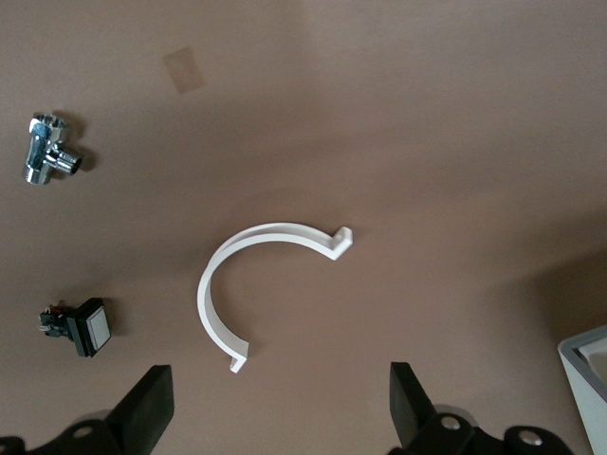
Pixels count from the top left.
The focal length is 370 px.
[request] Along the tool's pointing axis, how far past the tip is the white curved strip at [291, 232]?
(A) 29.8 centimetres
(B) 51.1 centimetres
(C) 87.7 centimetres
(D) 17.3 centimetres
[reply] D
